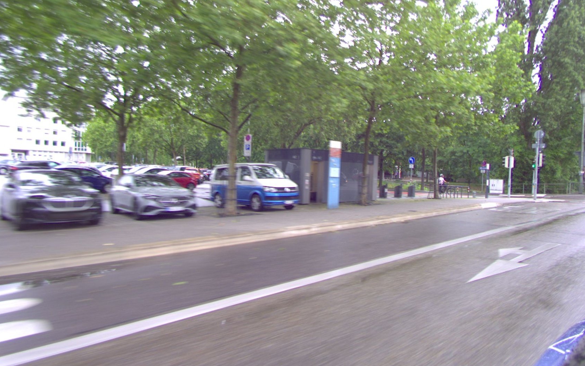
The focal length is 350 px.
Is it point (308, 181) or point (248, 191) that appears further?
point (308, 181)

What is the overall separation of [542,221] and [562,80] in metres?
25.7

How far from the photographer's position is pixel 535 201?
21694 mm

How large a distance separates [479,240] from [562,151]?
3152cm

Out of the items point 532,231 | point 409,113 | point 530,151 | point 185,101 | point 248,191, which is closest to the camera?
point 532,231

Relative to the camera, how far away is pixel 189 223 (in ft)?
31.1

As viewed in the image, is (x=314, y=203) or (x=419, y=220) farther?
(x=314, y=203)

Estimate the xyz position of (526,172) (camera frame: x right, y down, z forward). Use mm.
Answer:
(23380, -998, 35192)

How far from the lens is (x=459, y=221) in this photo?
12.0 m

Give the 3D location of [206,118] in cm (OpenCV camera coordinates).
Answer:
(-678, -494, 2713)

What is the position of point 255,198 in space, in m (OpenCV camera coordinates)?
(-1.46, 0.59, 13.57)

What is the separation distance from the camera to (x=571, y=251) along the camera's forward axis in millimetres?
7368

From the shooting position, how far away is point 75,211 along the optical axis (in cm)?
833

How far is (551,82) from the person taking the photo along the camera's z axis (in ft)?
107

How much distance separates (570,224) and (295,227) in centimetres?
947

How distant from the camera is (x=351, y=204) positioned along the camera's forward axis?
16.5 meters

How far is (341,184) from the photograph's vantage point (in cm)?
1824

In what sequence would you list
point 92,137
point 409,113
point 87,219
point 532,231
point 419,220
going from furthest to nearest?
1. point 92,137
2. point 409,113
3. point 419,220
4. point 532,231
5. point 87,219

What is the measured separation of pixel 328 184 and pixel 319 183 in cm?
296

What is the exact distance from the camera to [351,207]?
14.7m

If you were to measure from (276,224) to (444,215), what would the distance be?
8.30 metres

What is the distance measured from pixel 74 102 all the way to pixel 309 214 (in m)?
12.6

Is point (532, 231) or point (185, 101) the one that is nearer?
point (532, 231)
